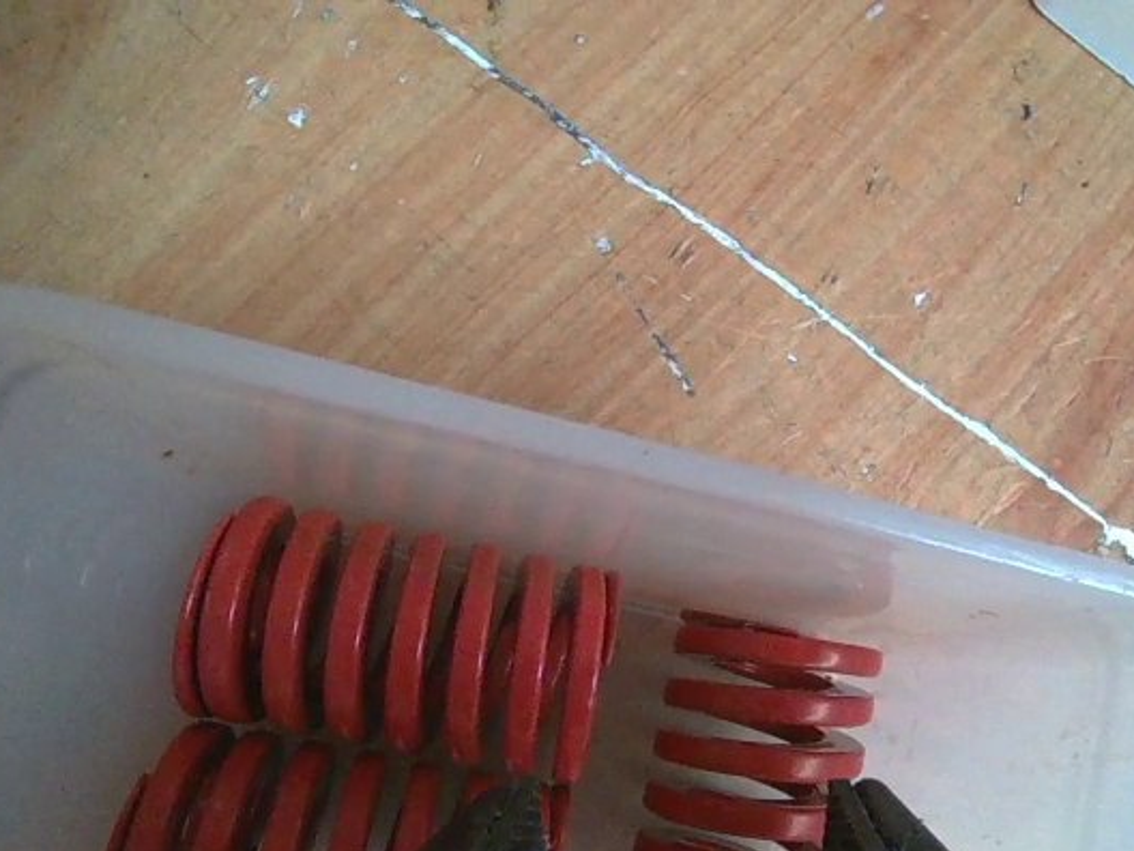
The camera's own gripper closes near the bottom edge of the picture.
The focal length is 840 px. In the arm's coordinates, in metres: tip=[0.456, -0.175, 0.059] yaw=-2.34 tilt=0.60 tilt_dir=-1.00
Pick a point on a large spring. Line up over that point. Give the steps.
Large spring: at (303, 622)
Going straight down, the gripper lands at: (662, 795)
Offset right in the image ≈ -0.043 m
Offset up in the image ≈ 0.023 m
Image right, in the arm's axes = (cos(yaw), sin(yaw)) = (cos(-2.34), sin(-2.34)) = (-0.696, -0.718)
Image up, in the arm's axes = (-sin(yaw), cos(yaw)) = (0.718, -0.696)
Move = offset right × image right + offset up × image up = -0.043 × (-0.696, -0.718) + 0.023 × (0.718, -0.696) = (0.046, 0.015) m
Goal = tip + move = (0.456, -0.175) + (0.046, 0.015) = (0.502, -0.160) m
Length of the move = √(0.046² + 0.015²) = 0.048 m
Lined up already (within 0.02 m)? 0.048 ≥ 0.02, so no
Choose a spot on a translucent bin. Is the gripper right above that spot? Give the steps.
Translucent bin: at (1038, 686)
Going straight down, the gripper lands at: (662, 795)
Offset right in the image ≈ 0.071 m
Offset up in the image ≈ 0.013 m
Image right, in the arm's axes = (cos(yaw), sin(yaw)) = (cos(-2.34), sin(-2.34)) = (-0.696, -0.718)
Image up, in the arm's axes = (-sin(yaw), cos(yaw)) = (0.718, -0.696)
Move = offset right × image right + offset up × image up = 0.071 × (-0.696, -0.718) + 0.013 × (0.718, -0.696) = (-0.040, -0.060) m
Goal = tip + move = (0.456, -0.175) + (-0.040, -0.060) = (0.416, -0.235) m
Length of the move = √((-0.040)² + (-0.060)²) = 0.072 m
Lined up (within 0.02 m)? 0.072 ≥ 0.02, so no
